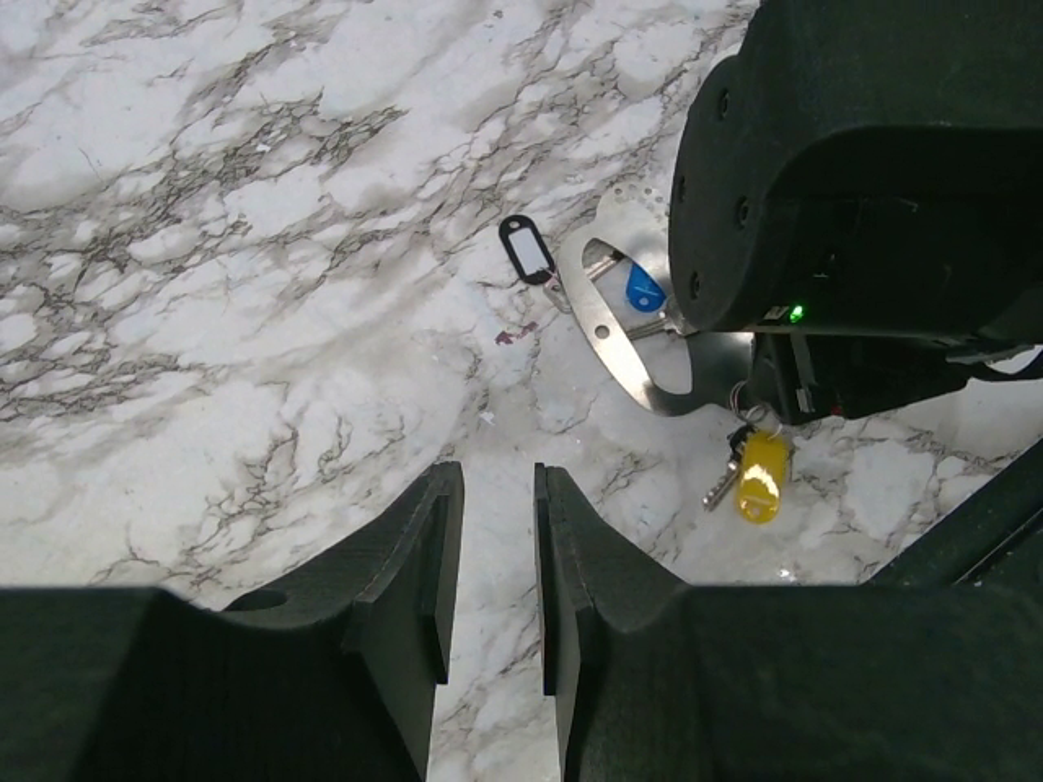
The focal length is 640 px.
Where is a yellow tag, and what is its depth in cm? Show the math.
Position in the image: (766, 456)
Edges: (751, 520), (772, 436)
Size in pixels = √((772 − 751)² + (520 − 436)²) = 87 px
Real size ≈ 4.6 cm
Distance = focal length × real size / size in pixels = 640 × 4.6 / 87 = 33.8 cm
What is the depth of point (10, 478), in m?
0.319
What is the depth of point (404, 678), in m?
0.089
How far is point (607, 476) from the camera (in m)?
0.330
